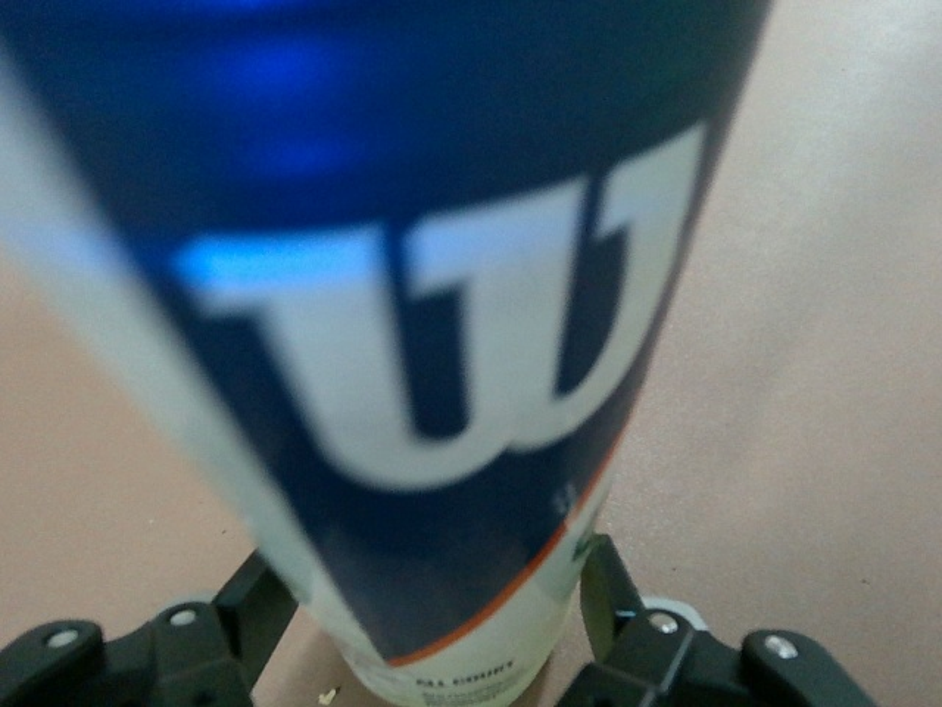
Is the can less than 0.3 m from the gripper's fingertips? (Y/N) Y.
